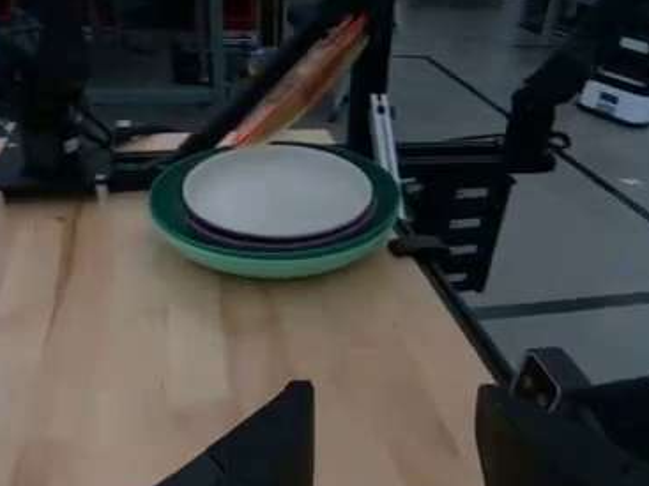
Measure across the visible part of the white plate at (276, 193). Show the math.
Physical size ~ 18.8 cm
Edges: (183, 192), (372, 192)
Size in the image = 372 - 183 = 189 px
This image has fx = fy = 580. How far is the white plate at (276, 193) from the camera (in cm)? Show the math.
Distance from the camera = focal length * physical size / size in the image = 580 * 18.8 / 189 = 57.7 cm
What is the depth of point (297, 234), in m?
0.519
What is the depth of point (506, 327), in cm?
195.6
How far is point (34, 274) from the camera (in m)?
0.521
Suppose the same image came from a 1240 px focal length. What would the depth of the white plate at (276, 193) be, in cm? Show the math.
Distance from the camera = focal length * physical size / size in the image = 1240 * 18.8 / 189 = 123.3 cm
